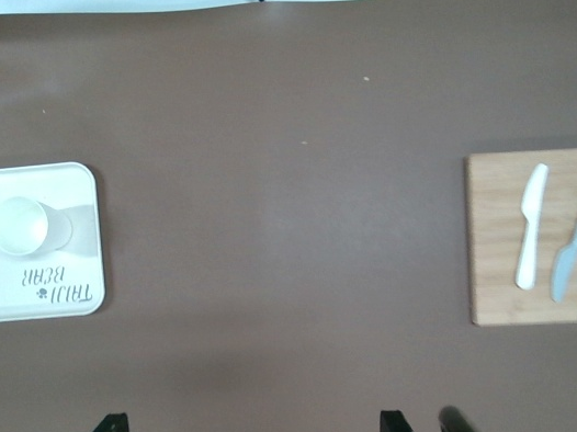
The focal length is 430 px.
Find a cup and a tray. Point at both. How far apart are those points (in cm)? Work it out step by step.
Cup: at (19, 226), depth ≈ 58.6 cm
Tray: at (51, 302), depth ≈ 61.8 cm
Gap in the image plane ≈ 11.2 cm
Depth gap = 61.8 - 58.6 = 3.2 cm
Total distance = √(gap in the image plane² + depth gap²) = √(11.2² + 3.2²) = 11.6 cm
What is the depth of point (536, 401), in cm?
59.9
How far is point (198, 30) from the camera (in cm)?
61.0
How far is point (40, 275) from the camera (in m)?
0.619
